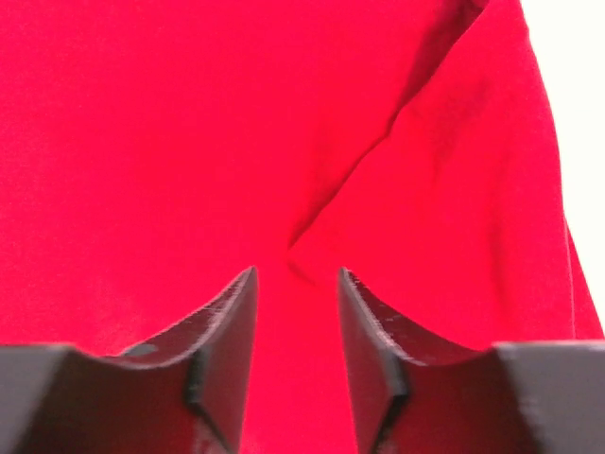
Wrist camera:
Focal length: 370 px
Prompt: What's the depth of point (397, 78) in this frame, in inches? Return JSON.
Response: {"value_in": 7.3}

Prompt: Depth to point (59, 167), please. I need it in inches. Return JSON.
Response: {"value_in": 7.4}

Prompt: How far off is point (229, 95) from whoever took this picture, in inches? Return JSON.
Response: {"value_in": 7.3}

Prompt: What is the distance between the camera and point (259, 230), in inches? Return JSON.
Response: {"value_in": 7.7}

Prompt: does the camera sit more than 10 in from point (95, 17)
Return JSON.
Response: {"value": false}

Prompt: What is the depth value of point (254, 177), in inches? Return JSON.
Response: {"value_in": 7.6}

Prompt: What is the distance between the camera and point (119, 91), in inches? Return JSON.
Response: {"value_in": 7.2}

